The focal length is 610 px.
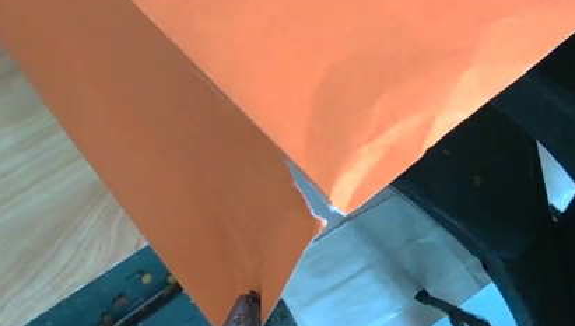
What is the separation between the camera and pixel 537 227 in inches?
8.55

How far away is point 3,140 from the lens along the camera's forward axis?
0.316 meters

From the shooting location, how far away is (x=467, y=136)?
23.7 cm

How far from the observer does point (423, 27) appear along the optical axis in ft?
0.372

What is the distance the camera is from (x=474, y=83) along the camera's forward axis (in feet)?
0.359

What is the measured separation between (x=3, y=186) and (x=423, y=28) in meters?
0.271

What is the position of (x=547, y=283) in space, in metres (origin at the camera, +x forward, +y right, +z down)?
(0.208, 0.090, 0.042)

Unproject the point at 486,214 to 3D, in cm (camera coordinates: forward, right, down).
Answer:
(22.2, 7.2, 1.9)

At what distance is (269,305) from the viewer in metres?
0.129

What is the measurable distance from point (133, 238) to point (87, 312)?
0.057m

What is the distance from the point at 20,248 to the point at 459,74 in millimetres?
282

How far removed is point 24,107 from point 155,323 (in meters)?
0.148

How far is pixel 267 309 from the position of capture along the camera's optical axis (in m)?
0.126

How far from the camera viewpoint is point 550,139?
141 millimetres

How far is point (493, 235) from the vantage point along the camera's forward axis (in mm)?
218

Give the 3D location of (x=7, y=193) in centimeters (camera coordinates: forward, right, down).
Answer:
(31.7, -15.0, 1.6)
